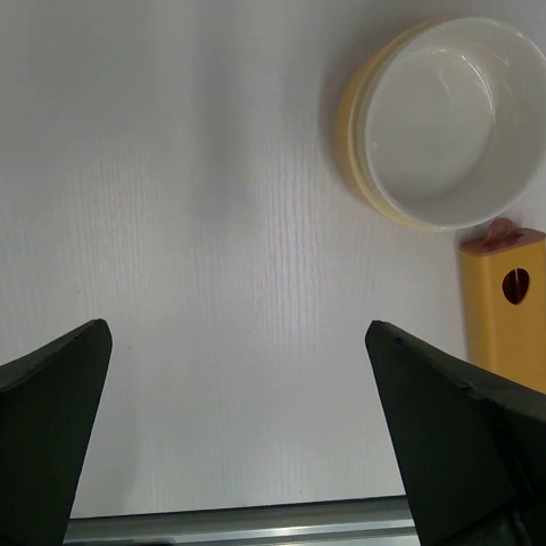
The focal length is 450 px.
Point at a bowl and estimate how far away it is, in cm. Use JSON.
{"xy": [457, 125], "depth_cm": 29.1}
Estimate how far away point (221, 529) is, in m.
0.374
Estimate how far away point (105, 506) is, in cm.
36.1
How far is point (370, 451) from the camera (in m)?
0.365
